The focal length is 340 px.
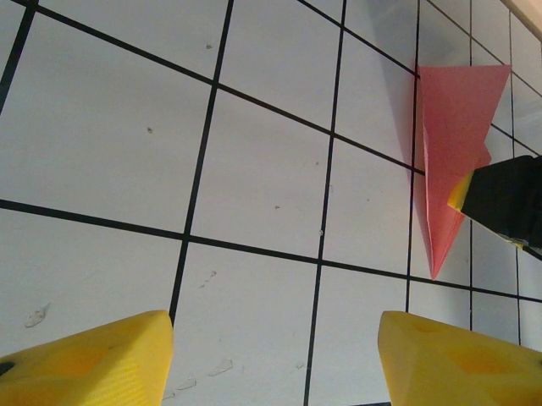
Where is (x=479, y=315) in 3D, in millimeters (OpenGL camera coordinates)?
(216, -114, -340)

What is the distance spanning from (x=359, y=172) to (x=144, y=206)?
17.0cm

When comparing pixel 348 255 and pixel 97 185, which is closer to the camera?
pixel 97 185

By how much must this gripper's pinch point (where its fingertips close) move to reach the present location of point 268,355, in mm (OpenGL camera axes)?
(-2, -61, -117)

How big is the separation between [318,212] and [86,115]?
0.523 feet

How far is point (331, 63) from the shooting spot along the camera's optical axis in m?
0.27

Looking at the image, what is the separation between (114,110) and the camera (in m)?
0.18

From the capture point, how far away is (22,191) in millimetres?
155

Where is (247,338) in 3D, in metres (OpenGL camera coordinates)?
(-0.013, -0.082, -0.205)

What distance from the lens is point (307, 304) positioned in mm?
232

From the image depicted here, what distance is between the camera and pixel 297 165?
0.24 meters

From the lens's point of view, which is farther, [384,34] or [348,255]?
[384,34]

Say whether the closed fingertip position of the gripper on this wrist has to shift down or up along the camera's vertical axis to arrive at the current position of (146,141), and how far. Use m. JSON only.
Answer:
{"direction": "up", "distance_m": 0.070}

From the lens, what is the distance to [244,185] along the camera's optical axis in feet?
0.71

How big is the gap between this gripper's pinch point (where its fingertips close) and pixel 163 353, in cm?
3.0

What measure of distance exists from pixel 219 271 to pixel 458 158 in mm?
244

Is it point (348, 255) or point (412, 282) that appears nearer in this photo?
point (348, 255)

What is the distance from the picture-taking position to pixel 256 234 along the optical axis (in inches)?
8.55

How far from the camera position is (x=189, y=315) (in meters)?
0.19

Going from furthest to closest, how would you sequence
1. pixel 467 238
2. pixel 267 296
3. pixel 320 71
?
pixel 467 238, pixel 320 71, pixel 267 296

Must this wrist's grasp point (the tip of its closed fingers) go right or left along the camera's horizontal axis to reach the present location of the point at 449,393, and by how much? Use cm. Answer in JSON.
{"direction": "right", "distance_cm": 3.1}

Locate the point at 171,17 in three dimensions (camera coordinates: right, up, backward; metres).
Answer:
(-0.060, 0.116, -0.205)

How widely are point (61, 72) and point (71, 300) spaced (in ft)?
0.38

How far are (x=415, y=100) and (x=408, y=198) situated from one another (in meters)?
0.10

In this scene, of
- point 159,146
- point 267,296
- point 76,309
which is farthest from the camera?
point 267,296

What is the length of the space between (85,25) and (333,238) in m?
0.20

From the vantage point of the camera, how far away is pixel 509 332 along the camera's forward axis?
36.6cm
